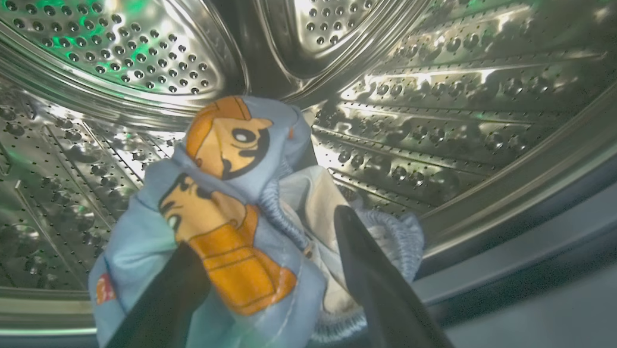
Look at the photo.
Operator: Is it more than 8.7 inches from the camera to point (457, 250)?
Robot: no
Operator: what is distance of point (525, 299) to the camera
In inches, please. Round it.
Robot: Point (525, 299) lies at roughly 5 inches from the camera.
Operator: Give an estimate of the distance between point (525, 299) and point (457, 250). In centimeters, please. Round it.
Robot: As the crow flies, point (525, 299) to point (457, 250) is 3 centimeters.
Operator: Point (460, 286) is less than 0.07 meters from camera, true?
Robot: no
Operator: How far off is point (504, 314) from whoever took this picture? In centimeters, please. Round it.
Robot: From the viewpoint of this photo, point (504, 314) is 13 centimeters away.
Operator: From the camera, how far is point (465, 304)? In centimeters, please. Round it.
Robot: In camera coordinates, point (465, 304) has a depth of 14 centimeters.
